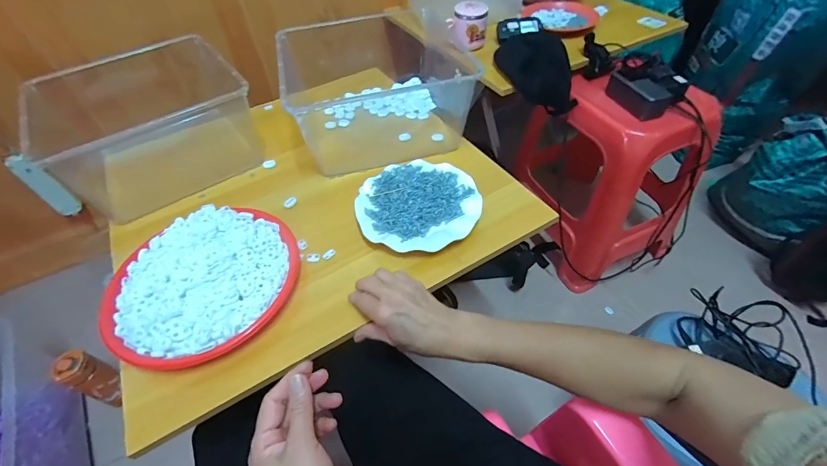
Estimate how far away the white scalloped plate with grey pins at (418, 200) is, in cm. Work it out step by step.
Endpoints: (354, 206), (483, 206)
True size ≈ 19.9 cm
Size in the image = 483 - 354 = 129 px
Focal length ≈ 370 px
Distance from the camera = focal length · true size / size in the image = 370 · 19.9 / 129 = 57.1 cm
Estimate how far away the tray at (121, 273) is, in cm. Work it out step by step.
Endpoints: (98, 327), (300, 257)
True size ≈ 28.2 cm
Size in the image = √((300 - 98)² + (327 - 257)²) = 214 px
Distance from the camera = focal length · true size / size in the image = 370 · 28.2 / 214 = 48.8 cm
